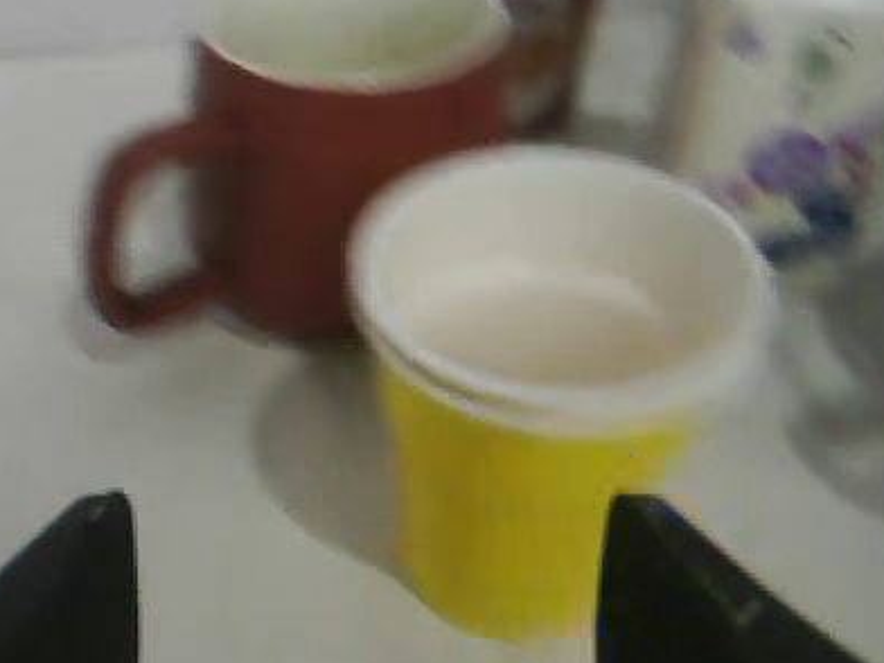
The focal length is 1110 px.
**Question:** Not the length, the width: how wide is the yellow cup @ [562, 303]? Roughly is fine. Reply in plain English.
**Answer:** Approximately 6 centimeters.

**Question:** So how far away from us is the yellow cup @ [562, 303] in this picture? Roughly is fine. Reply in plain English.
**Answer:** 22 centimeters, roughly.

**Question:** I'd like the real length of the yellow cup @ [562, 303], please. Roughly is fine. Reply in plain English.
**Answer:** Probably 9 centimeters.

